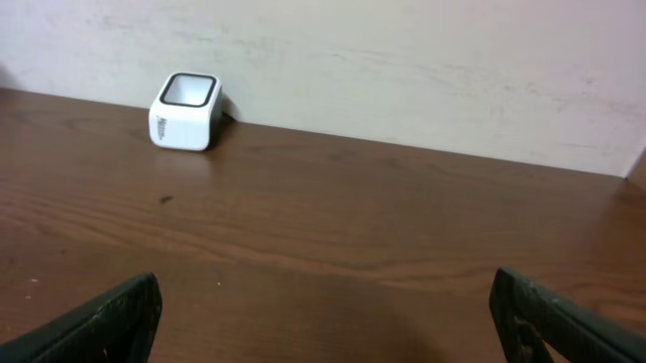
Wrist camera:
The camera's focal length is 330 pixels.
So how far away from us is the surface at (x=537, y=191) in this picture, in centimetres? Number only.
52.0
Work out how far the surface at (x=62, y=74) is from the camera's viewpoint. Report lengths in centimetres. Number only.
59.9
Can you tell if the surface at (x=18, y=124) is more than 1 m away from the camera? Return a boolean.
false
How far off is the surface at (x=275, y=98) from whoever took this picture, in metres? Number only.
0.588
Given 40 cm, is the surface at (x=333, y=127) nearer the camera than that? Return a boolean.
false
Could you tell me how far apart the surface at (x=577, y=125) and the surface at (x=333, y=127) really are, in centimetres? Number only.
42.6
